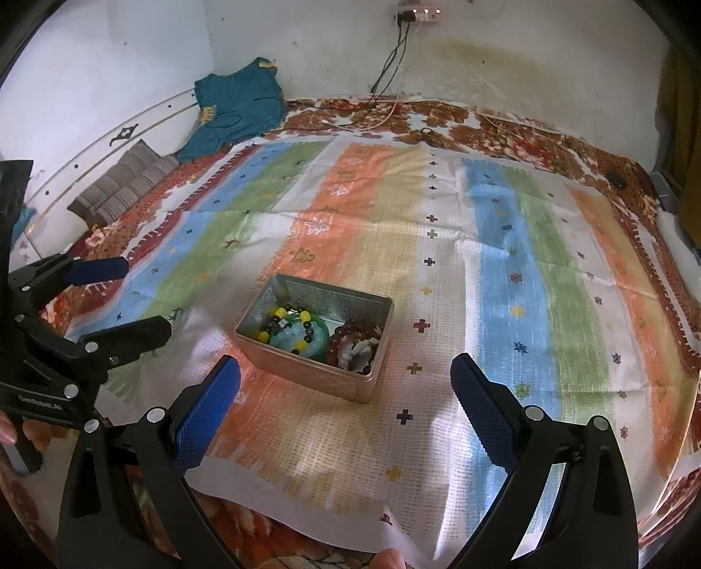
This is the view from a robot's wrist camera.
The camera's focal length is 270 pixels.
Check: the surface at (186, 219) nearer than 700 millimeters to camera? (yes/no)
yes
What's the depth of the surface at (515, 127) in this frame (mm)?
approx. 711 millimeters
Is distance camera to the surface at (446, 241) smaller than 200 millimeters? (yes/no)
no
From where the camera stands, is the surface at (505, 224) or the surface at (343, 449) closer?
the surface at (343, 449)
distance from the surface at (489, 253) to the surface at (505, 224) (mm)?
approx. 101 millimeters
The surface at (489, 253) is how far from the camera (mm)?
approx. 386 millimeters
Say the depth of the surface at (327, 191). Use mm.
approx. 527 millimeters
